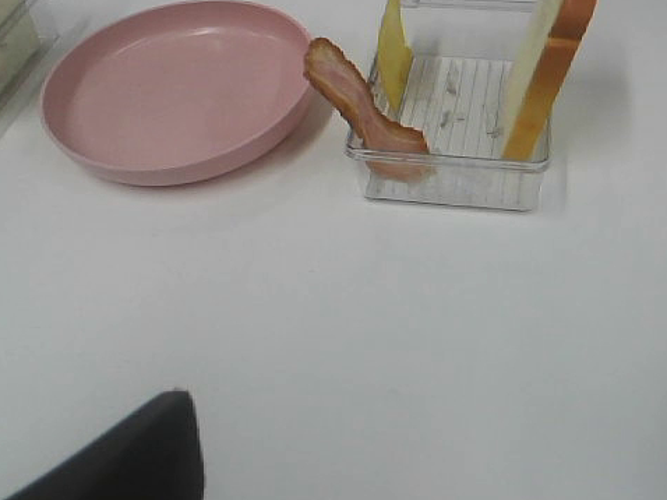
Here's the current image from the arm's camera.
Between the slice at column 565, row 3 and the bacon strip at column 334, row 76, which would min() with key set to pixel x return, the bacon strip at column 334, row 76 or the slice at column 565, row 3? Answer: The bacon strip
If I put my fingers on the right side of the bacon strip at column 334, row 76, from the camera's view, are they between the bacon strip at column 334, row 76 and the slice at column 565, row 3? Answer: Yes
